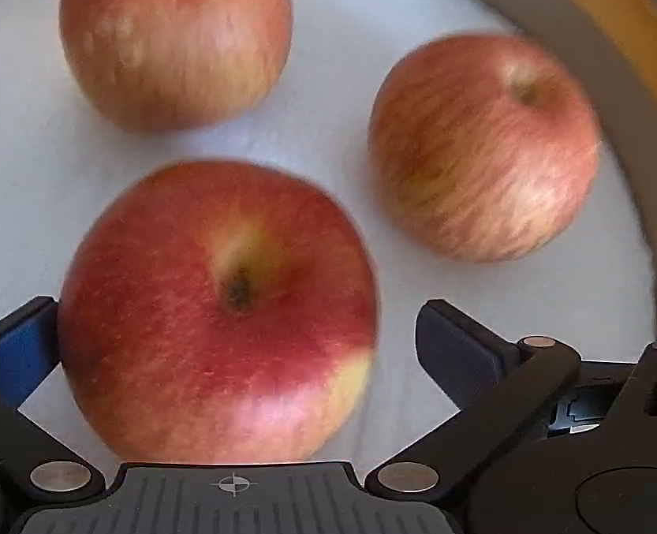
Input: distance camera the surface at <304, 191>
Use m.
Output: Approximately 0.140 m.
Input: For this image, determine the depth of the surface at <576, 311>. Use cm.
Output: The depth is 22.6 cm.
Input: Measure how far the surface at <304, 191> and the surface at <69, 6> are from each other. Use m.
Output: It comes to 0.102 m.
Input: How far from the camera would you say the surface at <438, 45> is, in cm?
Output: Its depth is about 18.2 cm.
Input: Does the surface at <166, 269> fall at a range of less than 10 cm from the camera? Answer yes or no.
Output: No.
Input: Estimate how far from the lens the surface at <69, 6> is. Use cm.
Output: 16.1 cm from the camera.
